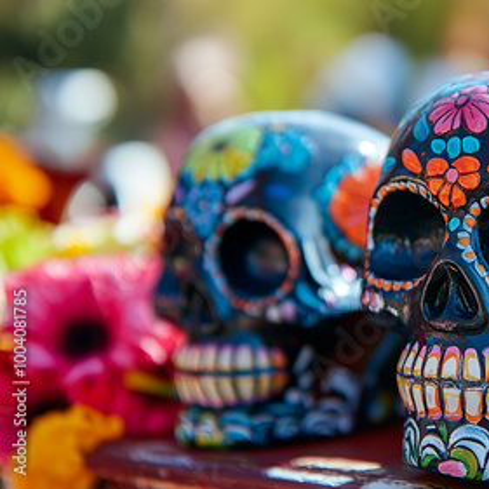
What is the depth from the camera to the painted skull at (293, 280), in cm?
89.1
